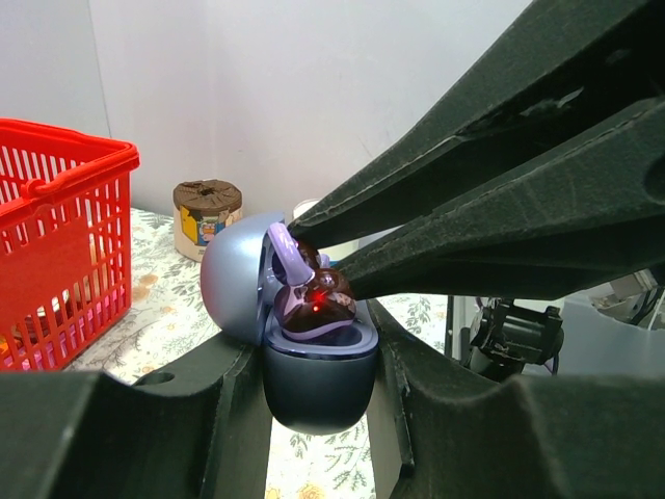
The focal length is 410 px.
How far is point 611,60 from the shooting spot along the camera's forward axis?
77mm

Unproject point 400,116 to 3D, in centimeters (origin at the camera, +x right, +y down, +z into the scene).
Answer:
(12.7, -22.7, 67.7)

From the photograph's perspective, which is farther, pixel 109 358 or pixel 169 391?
pixel 109 358

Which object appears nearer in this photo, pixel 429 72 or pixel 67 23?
pixel 429 72

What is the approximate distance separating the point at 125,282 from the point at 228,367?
537 mm

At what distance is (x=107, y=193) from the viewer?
473mm

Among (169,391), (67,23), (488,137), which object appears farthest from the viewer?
(67,23)

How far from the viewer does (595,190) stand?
70 mm

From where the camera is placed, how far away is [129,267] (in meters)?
0.552

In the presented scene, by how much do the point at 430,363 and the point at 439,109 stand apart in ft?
0.179

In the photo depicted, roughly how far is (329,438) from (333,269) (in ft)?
1.313

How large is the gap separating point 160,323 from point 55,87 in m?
0.576

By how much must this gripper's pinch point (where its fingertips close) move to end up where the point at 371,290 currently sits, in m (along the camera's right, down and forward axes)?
(0.013, -0.009, -0.048)

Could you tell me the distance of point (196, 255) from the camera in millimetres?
710

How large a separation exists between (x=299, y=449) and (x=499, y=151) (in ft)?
1.360

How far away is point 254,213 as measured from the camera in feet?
2.781

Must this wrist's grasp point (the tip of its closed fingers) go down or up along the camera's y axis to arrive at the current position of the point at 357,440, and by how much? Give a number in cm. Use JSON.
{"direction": "down", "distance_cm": 18.8}

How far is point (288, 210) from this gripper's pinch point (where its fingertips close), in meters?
0.686

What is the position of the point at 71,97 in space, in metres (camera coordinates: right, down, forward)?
(-0.509, -0.314, 0.810)

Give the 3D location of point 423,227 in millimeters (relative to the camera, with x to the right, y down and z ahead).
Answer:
(21, -6, 87)

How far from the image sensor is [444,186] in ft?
0.340

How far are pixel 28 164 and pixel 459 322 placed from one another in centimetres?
65.8

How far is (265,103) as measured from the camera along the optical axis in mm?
729

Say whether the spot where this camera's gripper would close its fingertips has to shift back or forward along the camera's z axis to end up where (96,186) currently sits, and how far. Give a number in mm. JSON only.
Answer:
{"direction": "forward", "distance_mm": 283}

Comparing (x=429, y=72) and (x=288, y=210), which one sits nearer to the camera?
(x=429, y=72)

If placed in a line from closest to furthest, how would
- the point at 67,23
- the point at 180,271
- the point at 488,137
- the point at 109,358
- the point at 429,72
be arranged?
the point at 488,137
the point at 109,358
the point at 429,72
the point at 180,271
the point at 67,23

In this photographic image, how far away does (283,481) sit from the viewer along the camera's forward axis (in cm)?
40.0
